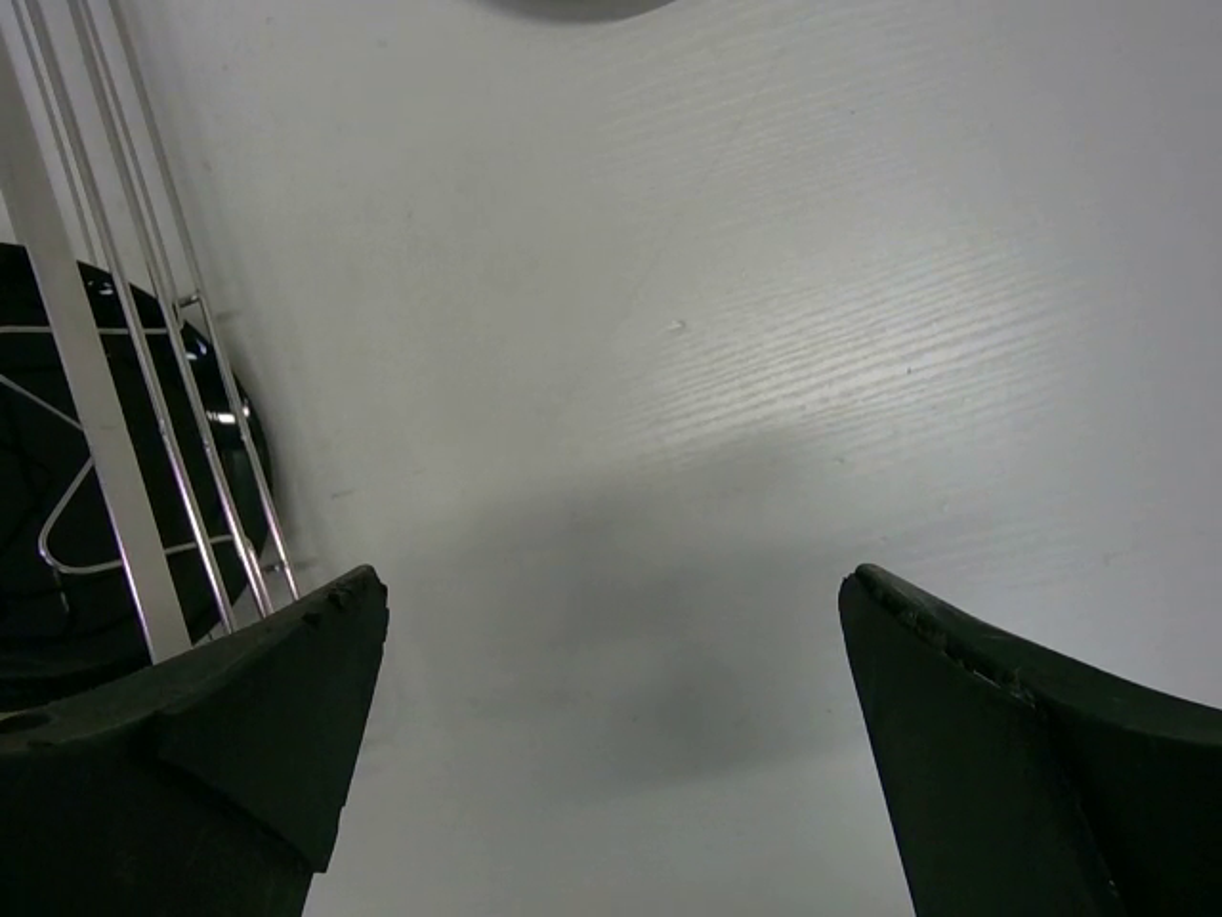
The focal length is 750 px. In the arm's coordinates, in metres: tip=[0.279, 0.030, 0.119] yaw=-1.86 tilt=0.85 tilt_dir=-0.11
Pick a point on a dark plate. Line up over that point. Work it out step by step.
Dark plate: at (48, 497)
Spot straight below the gripper: (681, 522)
Offset right in the picture ≈ -0.184 m
Offset up in the picture ≈ 0.013 m
Picture right, in the arm's axes = (cos(yaw), sin(yaw)) = (cos(-1.86), sin(-1.86)) = (-0.285, -0.958)
Picture up, in the arm's axes = (-sin(yaw), cos(yaw)) = (0.958, -0.285)
Move = offset right × picture right + offset up × picture up = -0.184 × (-0.285, -0.958) + 0.013 × (0.958, -0.285) = (0.065, 0.173) m
Goal = tip + move = (0.279, 0.030) + (0.065, 0.173) = (0.344, 0.203) m
Length of the move = √(0.065² + 0.173²) = 0.185 m
Lined up to begin with (within 0.02 m)? 0.185 ≥ 0.02, so no
